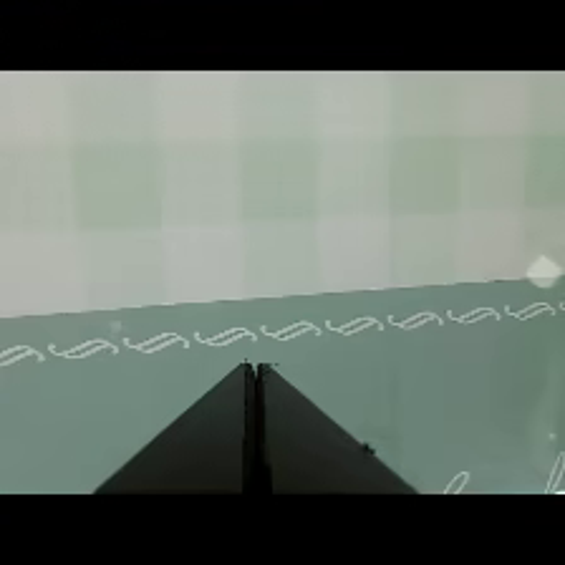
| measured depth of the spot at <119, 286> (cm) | 29.0 |
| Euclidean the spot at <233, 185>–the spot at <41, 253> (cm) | 9.5 |
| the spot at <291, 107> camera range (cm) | 29.3 |
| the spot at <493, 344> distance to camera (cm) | 34.0 |
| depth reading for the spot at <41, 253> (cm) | 28.0 |
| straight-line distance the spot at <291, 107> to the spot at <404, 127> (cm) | 6.0 |
